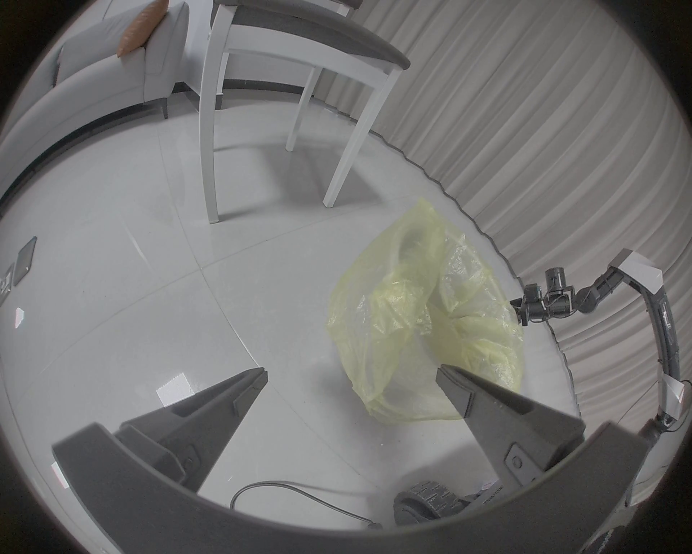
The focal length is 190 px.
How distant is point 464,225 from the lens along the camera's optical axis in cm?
106.7

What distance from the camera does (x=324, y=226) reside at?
0.515m

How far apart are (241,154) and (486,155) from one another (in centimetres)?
141.4

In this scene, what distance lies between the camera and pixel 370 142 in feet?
3.875

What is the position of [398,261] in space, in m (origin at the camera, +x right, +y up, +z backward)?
(0.045, 0.015, -0.156)

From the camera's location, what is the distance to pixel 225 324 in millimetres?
292

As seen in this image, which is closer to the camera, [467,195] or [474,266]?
[474,266]

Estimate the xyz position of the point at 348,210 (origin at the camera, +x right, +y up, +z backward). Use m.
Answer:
(0.010, 0.226, -0.600)

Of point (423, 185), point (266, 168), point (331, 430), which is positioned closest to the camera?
point (331, 430)

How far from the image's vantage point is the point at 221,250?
1.161 ft

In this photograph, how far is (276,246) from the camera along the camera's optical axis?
1.368ft

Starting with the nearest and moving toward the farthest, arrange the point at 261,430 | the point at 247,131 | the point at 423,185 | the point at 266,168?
the point at 261,430, the point at 266,168, the point at 247,131, the point at 423,185

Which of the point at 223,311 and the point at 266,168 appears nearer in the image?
the point at 223,311

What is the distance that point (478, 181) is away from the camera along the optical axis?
1045 mm

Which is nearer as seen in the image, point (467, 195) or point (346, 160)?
point (346, 160)

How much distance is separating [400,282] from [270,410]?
0.950 ft

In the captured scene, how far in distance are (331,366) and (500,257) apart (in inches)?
57.48

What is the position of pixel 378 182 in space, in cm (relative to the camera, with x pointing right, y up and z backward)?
(16.0, 46.2, -82.7)

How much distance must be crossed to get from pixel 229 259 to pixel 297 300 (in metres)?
0.170

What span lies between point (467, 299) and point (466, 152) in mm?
1353

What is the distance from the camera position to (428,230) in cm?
18.5

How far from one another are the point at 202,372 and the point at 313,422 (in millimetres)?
202

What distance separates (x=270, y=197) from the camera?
0.488 m
